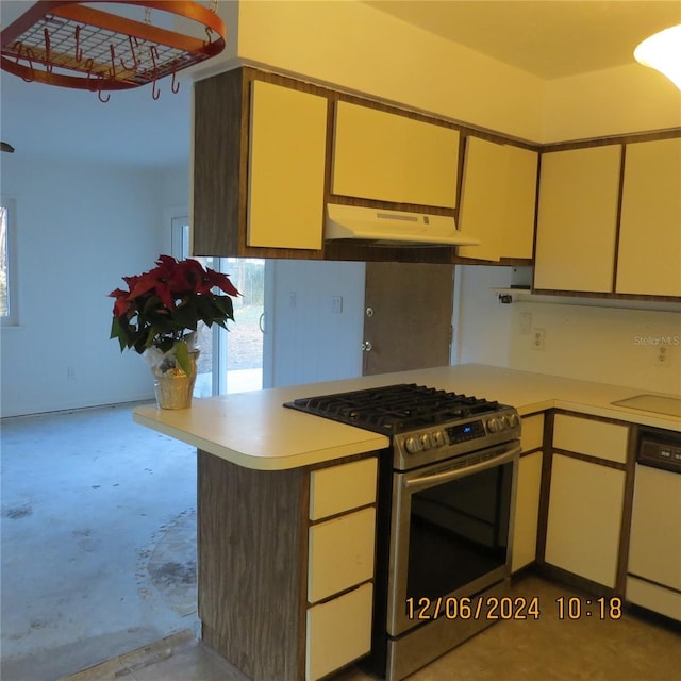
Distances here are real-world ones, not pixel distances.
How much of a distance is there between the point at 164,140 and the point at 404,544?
4106mm

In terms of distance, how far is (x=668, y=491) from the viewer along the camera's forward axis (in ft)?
8.11

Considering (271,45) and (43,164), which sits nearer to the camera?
(271,45)

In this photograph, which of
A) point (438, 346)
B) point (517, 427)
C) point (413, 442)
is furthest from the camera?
point (438, 346)

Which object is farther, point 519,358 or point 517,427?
point 519,358

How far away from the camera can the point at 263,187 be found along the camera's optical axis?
2191 mm

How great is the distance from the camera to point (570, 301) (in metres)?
3.29

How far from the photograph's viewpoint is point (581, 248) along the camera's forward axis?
10.0 ft

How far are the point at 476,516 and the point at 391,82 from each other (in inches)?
67.5

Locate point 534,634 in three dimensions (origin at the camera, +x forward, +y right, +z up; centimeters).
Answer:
(250, 76, -116)

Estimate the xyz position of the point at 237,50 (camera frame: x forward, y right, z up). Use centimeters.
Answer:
(205, -33, 93)

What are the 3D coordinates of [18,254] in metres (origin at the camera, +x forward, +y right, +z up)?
(5.95, -3.00, 0.80)

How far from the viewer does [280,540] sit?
199 centimetres

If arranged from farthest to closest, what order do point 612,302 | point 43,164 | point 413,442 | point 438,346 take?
1. point 43,164
2. point 438,346
3. point 612,302
4. point 413,442

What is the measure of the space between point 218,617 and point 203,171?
162cm

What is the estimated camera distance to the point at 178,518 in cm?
371

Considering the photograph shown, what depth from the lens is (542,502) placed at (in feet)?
9.39

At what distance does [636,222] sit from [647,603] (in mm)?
1623

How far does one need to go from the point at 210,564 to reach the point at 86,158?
484cm

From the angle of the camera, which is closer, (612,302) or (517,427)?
(517,427)

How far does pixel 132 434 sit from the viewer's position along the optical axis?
5.53 m

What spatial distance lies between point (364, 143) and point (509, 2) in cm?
71

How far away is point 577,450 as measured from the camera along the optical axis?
2727mm
